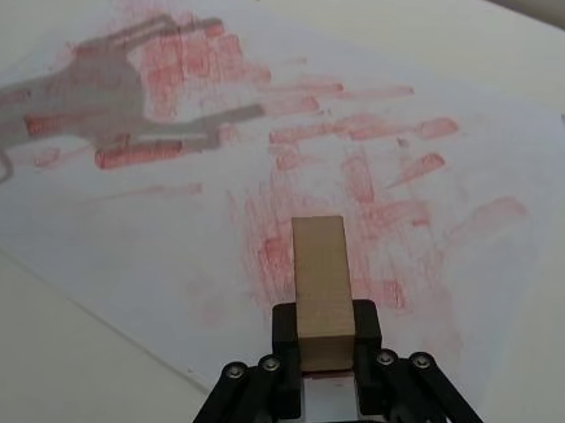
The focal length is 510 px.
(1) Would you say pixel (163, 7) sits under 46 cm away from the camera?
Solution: Yes
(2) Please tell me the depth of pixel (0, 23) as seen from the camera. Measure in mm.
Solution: About 299 mm
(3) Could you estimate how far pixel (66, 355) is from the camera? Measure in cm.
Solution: About 20.7 cm
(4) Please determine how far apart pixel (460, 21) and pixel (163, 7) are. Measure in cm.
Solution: About 16.9 cm
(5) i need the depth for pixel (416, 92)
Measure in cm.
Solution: About 24.8 cm
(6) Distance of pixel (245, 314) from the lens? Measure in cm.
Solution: About 20.6 cm
